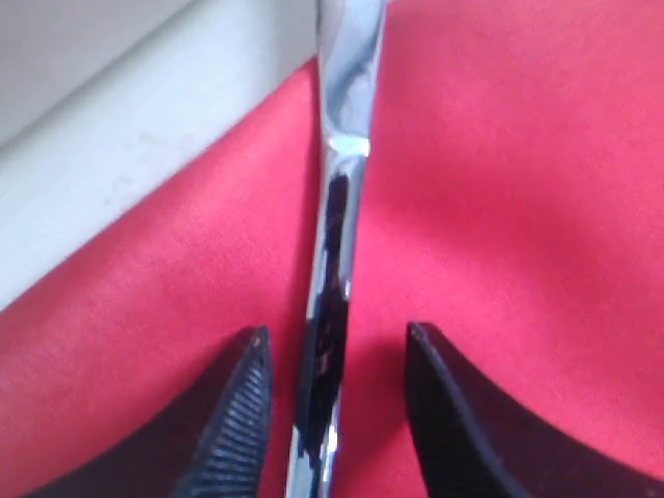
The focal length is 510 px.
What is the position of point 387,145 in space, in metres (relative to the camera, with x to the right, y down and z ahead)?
(0.014, -0.019, 0.121)

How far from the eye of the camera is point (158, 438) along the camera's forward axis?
7.1 cm

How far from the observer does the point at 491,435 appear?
7.4cm

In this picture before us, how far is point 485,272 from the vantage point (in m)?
0.124

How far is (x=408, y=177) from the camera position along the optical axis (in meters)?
0.121

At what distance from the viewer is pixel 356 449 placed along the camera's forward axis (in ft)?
0.390

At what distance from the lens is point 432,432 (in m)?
0.098

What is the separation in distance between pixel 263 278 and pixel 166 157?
1.53 inches

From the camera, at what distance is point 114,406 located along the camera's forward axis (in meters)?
0.116

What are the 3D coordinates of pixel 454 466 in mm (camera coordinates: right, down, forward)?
(20, 39, 84)

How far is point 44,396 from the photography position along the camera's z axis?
0.115m

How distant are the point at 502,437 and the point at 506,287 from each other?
0.056m

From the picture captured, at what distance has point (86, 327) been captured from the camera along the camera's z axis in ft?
0.381

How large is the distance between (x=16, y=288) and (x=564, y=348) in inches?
5.30

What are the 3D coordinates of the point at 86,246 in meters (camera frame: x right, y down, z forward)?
(-0.058, 0.005, 0.122)

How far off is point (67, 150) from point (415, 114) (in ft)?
0.277

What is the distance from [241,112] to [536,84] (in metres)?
0.072
